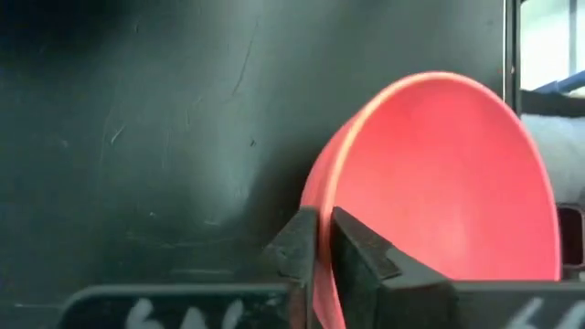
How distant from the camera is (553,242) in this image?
0.16 metres

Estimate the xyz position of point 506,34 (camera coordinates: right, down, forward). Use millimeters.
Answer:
(203, -128, 280)

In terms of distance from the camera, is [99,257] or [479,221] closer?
[99,257]

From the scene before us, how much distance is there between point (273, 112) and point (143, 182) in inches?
3.43

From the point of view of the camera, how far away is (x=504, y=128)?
6.33 inches

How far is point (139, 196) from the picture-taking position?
158 millimetres

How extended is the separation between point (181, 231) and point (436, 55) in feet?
0.79

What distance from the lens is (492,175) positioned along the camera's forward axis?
0.566 ft

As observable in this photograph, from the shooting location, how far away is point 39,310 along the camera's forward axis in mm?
138

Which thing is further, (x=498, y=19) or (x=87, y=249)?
(x=498, y=19)

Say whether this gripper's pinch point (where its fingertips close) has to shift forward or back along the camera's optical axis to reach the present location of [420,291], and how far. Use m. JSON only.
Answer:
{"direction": "back", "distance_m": 0.067}

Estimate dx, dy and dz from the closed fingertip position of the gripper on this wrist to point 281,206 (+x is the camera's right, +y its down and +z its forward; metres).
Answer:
(-0.018, 0.005, 0.075)

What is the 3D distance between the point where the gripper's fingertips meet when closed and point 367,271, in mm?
47

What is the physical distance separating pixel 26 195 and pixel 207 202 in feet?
0.28

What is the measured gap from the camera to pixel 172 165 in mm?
166

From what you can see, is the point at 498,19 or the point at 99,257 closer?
the point at 99,257

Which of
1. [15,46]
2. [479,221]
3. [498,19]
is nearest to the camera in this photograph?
[15,46]

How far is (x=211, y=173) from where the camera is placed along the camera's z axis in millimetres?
173

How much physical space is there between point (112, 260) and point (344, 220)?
0.419 ft

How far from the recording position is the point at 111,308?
3.6 cm

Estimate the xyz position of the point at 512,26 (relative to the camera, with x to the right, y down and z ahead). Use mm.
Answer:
(212, -137, 285)

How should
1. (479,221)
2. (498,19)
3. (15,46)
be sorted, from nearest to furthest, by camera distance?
1. (15,46)
2. (479,221)
3. (498,19)

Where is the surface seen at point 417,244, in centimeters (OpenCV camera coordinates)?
(7.3, 4.6, 17.7)

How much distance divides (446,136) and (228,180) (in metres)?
0.13

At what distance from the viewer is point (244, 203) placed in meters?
0.18

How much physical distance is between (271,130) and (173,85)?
63 millimetres

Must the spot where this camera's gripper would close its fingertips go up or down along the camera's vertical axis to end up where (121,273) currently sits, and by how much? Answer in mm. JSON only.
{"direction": "down", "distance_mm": 36}
